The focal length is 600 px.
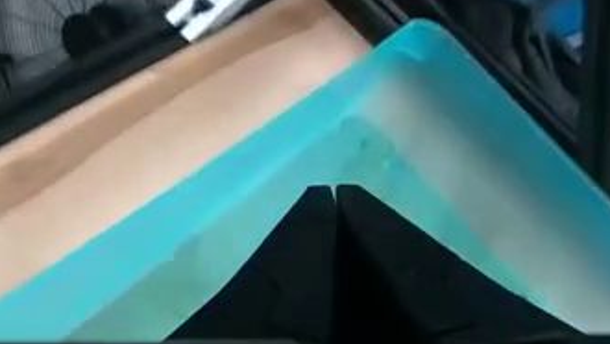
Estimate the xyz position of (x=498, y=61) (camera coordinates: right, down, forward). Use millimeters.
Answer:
(126, -72, 394)

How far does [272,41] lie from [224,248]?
131mm

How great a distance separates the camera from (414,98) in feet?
1.08

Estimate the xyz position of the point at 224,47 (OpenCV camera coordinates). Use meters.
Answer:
(-0.042, -0.065, 0.311)

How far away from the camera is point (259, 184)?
0.28 m

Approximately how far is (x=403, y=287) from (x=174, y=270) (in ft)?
0.58

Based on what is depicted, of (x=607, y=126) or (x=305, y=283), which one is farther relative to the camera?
(x=607, y=126)

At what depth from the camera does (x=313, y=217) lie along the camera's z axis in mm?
94

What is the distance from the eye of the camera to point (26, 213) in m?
0.22

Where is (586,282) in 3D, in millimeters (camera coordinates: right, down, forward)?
(150, 58, 333)

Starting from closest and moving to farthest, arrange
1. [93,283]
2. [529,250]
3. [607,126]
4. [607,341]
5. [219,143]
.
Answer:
[607,341] < [93,283] < [219,143] < [607,126] < [529,250]

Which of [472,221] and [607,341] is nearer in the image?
[607,341]

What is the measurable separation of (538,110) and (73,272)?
0.30m

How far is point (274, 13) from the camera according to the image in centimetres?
34.4

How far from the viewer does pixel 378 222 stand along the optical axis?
0.303 feet

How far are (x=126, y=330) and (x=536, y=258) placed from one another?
22.2 centimetres

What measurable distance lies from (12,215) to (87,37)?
0.77m

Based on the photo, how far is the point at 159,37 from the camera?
11.52 inches

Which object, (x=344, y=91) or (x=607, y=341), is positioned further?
(x=344, y=91)

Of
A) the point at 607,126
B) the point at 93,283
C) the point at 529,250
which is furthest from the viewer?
the point at 529,250

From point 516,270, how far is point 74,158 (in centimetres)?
23.1

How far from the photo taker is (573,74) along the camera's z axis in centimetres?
40.8

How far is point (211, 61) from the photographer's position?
0.30 m
